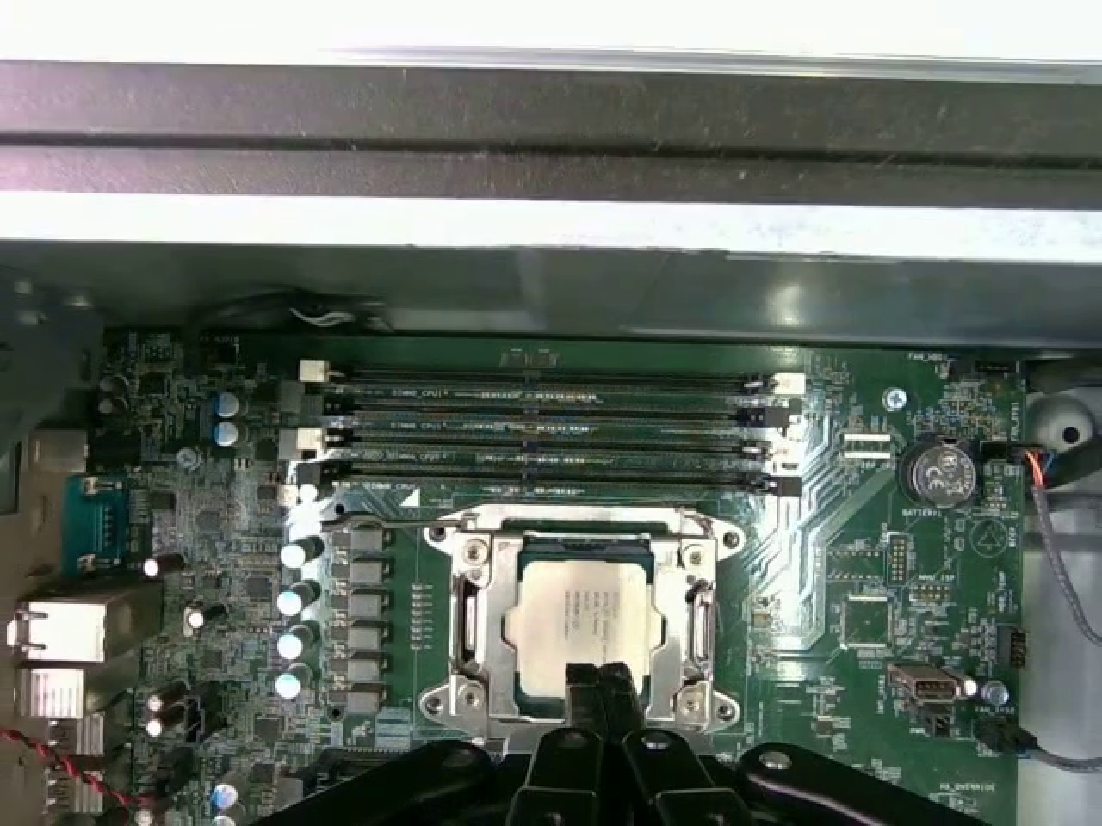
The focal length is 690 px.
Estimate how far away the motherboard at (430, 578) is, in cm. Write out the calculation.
Real span ≈ 29.5 cm
Endpoints: (100, 578), (1020, 578)
Span in pixels = 1020 - 100 = 920 px
Distance = focal length × real span / span in pixels = 690 × 29.5 / 920 = 22.1 cm
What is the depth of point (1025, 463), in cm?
20.5
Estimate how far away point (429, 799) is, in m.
0.095
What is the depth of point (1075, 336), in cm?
19.3
